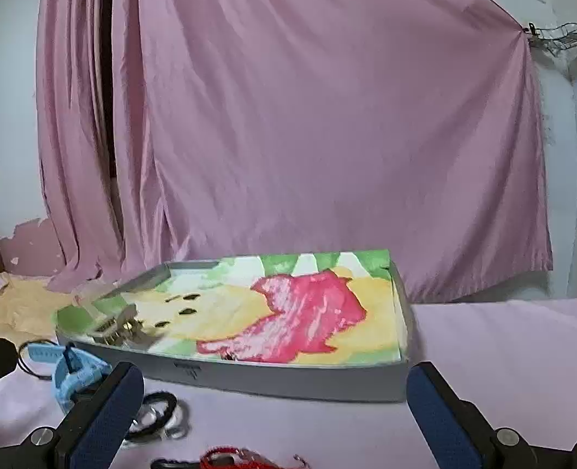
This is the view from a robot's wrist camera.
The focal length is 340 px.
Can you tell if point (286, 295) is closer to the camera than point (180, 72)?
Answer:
Yes
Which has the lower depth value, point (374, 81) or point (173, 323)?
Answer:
Point (173, 323)
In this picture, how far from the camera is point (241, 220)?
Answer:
1107 millimeters
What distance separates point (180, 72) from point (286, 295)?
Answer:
1008 millimeters
